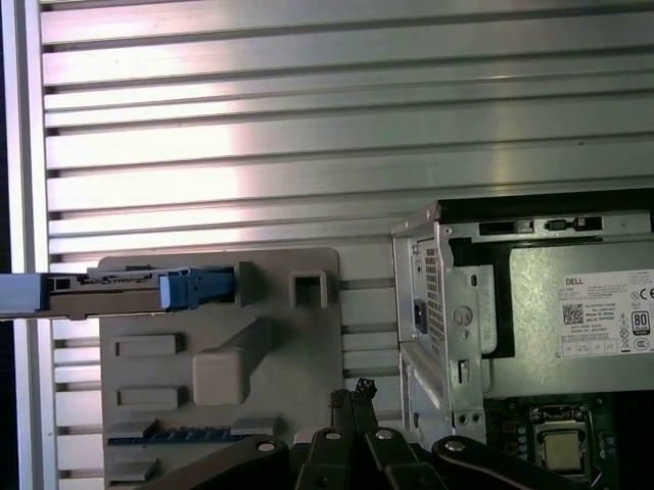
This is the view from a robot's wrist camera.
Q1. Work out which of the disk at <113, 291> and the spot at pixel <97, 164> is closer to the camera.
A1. the disk at <113, 291>

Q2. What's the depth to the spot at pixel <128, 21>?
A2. 14.8 inches

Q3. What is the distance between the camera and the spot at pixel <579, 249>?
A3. 8.1 inches

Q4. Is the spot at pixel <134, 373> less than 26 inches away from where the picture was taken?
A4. yes

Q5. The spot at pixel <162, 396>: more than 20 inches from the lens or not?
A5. no

